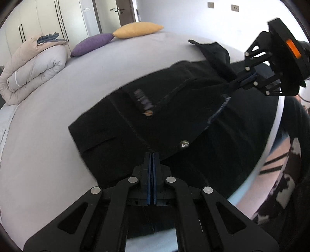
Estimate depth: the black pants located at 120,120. 22.2 centimeters
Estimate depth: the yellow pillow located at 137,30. 78.6 centimeters
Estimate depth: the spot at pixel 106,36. 82.9 centimeters
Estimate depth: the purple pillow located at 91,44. 77.1 centimeters
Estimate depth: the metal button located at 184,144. 19.0 centimeters
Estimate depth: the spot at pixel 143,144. 19.4 centimeters
